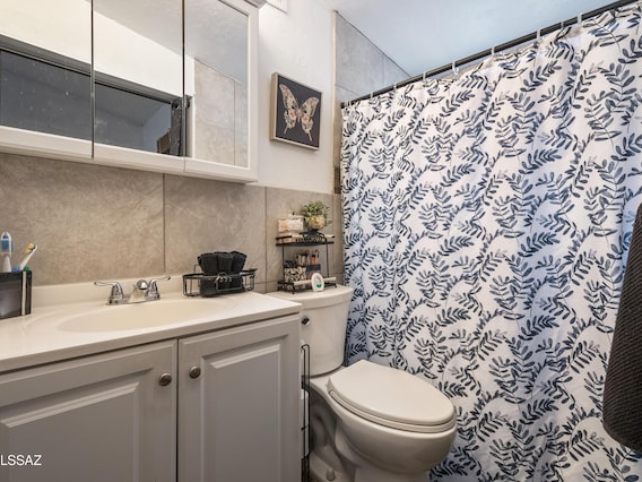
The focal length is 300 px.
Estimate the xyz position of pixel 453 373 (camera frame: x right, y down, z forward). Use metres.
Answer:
(0.59, 0.59, 1.37)

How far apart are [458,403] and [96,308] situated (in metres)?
1.48

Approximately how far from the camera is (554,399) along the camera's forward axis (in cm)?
115

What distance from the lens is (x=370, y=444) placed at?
3.47 ft

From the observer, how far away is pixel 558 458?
1.13m

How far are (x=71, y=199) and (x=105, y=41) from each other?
0.55m

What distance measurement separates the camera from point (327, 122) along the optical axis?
184 centimetres

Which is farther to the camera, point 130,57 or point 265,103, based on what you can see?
point 265,103

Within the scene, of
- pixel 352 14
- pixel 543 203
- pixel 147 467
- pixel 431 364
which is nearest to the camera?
pixel 147 467

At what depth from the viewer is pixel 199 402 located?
2.56 ft

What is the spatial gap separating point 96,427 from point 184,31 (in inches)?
52.7

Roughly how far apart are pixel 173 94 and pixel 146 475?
1.22 meters

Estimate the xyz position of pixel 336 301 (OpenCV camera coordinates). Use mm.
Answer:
(69, 290, 1446)

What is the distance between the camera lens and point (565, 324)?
113 cm

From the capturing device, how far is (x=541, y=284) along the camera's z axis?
118 cm

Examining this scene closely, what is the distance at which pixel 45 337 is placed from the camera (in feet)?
2.13

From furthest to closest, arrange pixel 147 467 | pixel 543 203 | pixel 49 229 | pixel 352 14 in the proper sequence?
pixel 352 14, pixel 543 203, pixel 49 229, pixel 147 467

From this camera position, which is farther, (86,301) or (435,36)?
(435,36)

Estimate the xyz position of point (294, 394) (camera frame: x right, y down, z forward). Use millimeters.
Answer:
(-92, 513, 1001)

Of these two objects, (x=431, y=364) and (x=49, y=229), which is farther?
(x=431, y=364)

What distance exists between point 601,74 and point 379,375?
4.46ft

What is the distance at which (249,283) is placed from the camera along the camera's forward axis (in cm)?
137

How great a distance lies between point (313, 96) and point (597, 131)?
1.26 metres
